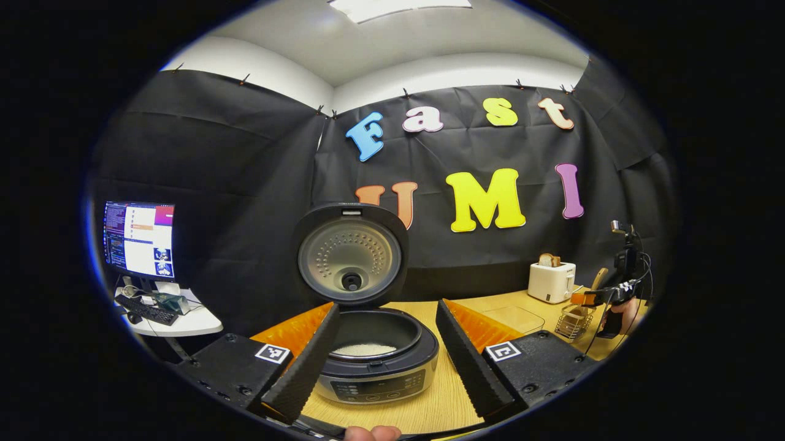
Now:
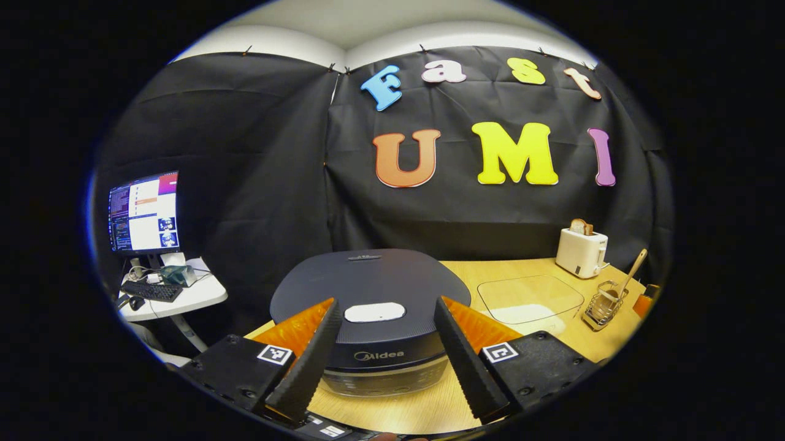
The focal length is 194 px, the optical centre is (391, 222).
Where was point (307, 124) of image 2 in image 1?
[295, 171]
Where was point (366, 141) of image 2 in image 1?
[349, 191]
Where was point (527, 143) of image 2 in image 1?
[496, 190]
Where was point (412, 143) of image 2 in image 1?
[391, 195]
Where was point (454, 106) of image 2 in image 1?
[430, 158]
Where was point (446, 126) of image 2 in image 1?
[423, 178]
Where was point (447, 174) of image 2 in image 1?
[423, 224]
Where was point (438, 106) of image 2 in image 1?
[416, 157]
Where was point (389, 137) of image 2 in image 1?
[370, 189]
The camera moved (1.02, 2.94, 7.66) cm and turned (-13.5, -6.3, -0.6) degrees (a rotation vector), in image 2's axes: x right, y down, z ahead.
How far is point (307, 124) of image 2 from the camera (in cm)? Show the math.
Match in image 1: (295, 171)
Lens distortion: too large to triangulate
Depth by eye ≈ 82.0 cm
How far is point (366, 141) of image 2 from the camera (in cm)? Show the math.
Match in image 1: (349, 191)
Lens distortion: too large to triangulate
Depth by eye ≈ 85.3 cm
